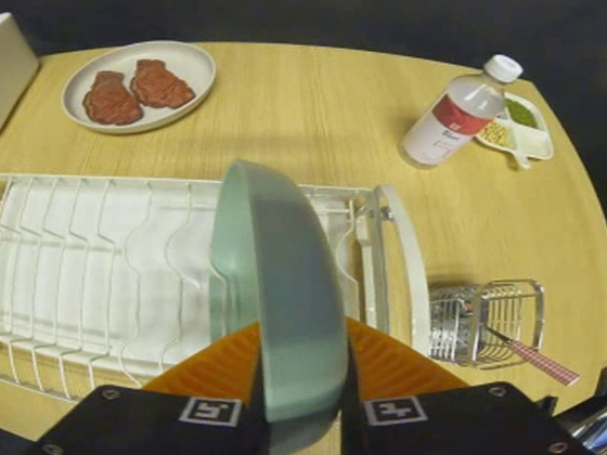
Can you measure the surface at 62,349 to the surface at 358,277 in millimetres? No need to be exact. Just the number. -> 284
Between the surface at 192,441 and the surface at 222,420, how far is it in millimetres? No need to be exact. Just the number. -> 10
Estimate the camera's range to the surface at 62,349. (Unit: millimetres) No need to be exact. Just the number. -> 225
Measure the straight-line distance from the surface at 366,286 to the surface at 55,320. (Unit: millimetres) No need to be exact. Just the number. -> 291
Depth reading at the surface at 222,420 in millimetres? No need to be exact. Just the number. -> 69
What's the camera's distance to the surface at 55,320 in millimetres? No need to be exact. Just the number. -> 233
What is the distance between the camera and the surface at 103,221 in millimetres? No need to be exact. Just the number. -> 272
